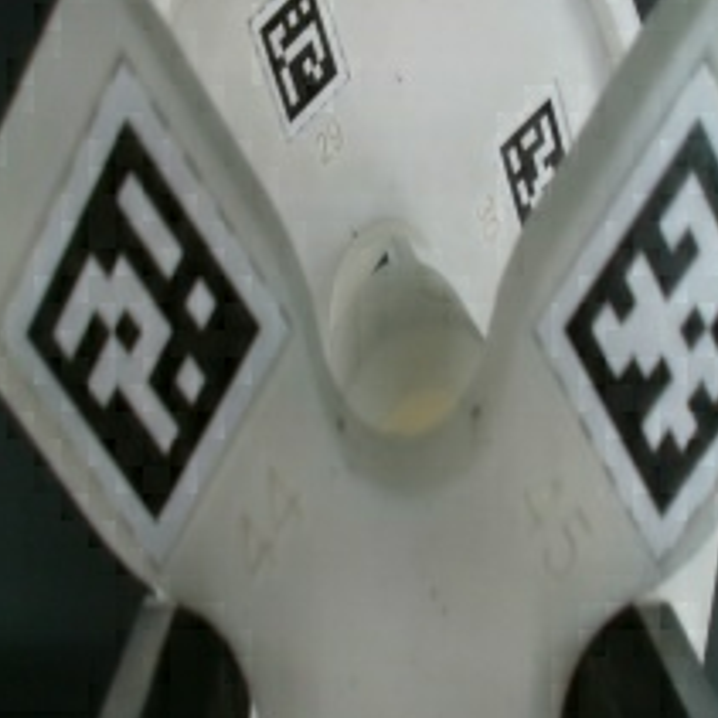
please estimate depth for the spot at (389, 52)
Roughly is fine.
Answer:
19 centimeters.
So how far is the spot at (607, 171) from the spot at (25, 447)? Roughly is fine.
Answer:
21 centimeters.
Guess how far the spot at (607, 52) is from the lens. Roughly is fine.
Answer:
18 centimeters.
